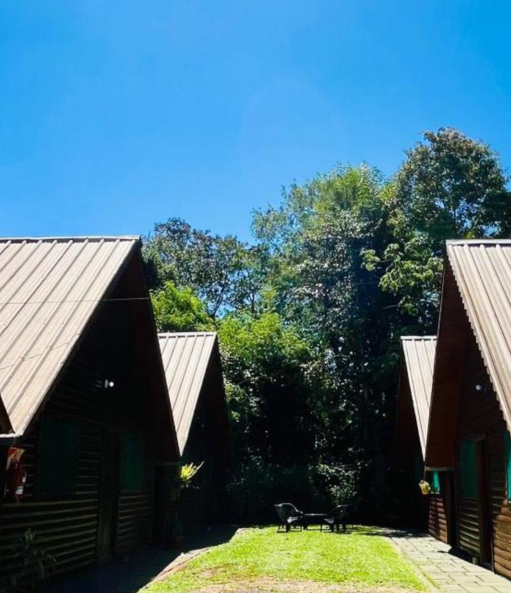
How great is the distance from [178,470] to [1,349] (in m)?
8.65

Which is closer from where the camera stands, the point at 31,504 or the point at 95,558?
the point at 31,504

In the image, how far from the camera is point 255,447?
82.7ft

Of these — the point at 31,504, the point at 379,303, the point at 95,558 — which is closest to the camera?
the point at 31,504

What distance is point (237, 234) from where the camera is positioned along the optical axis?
43.1m

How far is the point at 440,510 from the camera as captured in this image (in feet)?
56.6

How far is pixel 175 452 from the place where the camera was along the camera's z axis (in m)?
15.7

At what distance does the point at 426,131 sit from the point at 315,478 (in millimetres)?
15156

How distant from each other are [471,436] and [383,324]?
13809 millimetres

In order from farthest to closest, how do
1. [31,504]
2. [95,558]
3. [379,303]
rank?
[379,303] > [95,558] > [31,504]

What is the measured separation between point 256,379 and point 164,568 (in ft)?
41.6

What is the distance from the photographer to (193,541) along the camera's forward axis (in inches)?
689

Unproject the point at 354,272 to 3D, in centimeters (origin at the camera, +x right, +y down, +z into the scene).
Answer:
(414, -102, 2688)

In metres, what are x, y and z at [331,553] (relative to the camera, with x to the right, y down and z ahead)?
(1.67, 5.32, 14.25)

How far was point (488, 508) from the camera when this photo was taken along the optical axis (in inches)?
469

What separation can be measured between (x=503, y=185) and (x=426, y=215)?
3.62 meters

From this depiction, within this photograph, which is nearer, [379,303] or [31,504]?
[31,504]

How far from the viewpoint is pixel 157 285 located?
39.2m

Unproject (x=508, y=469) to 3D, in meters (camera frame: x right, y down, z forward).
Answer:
(3.81, 2.56, 9.76)

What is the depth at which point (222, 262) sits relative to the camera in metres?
43.0

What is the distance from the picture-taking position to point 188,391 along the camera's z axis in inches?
718

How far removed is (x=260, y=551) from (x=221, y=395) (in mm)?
6830
